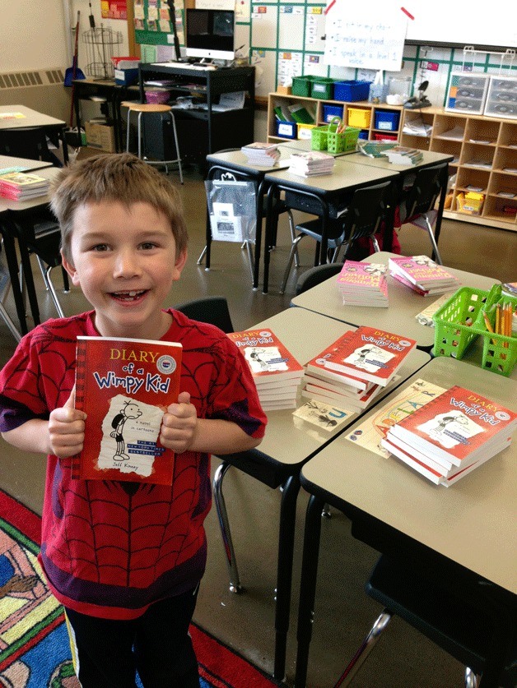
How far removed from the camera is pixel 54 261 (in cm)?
298

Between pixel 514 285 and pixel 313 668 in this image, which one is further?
pixel 514 285

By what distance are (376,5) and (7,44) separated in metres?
4.38

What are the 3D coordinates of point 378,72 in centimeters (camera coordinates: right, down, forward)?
(122, -276, 593)

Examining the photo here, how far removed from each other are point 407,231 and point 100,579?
4878mm

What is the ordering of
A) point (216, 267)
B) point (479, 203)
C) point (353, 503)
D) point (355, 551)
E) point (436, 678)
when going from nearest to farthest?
point (353, 503) → point (436, 678) → point (355, 551) → point (216, 267) → point (479, 203)

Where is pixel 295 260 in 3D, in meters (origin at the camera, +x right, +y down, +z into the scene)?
(0.29, -0.64, 4.48)

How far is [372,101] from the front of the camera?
5887 millimetres

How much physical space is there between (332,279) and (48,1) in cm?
710

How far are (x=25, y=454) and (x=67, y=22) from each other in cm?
715

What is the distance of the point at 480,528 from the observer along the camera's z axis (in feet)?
3.59

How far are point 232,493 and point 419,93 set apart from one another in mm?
4796

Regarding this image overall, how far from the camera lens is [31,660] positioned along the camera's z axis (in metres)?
1.56

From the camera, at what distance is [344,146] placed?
429 centimetres

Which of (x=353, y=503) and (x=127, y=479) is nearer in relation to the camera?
(x=127, y=479)

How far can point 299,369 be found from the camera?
1454 mm

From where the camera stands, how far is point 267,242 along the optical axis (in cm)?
372

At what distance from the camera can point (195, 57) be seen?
6762mm

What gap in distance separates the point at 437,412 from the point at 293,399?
35 centimetres

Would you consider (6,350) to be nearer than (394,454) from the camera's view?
No

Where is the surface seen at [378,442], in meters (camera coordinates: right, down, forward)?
(0.27, 0.23, 1.33)

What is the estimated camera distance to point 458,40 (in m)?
5.26

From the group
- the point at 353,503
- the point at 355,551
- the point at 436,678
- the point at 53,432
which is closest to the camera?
the point at 53,432
